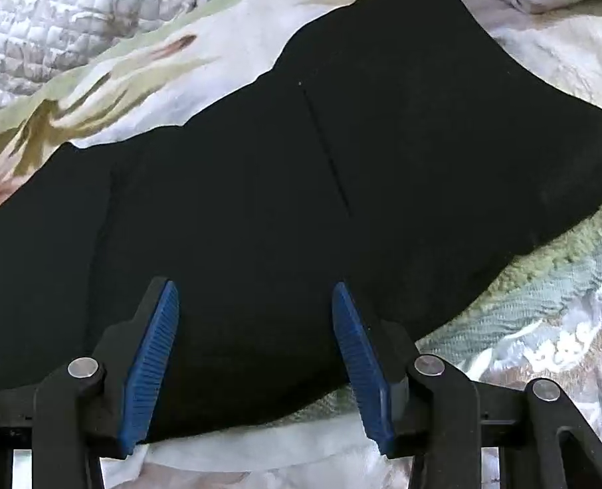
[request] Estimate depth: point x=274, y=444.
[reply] 0.15 metres
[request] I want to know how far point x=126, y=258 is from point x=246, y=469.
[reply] 0.12 metres
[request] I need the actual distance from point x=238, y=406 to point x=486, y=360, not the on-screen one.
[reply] 0.09 metres
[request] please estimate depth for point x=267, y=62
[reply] 0.29 metres
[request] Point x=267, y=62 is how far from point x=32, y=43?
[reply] 0.42 metres
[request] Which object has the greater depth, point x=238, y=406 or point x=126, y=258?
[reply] point x=126, y=258
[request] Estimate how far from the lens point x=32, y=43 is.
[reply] 0.44 metres
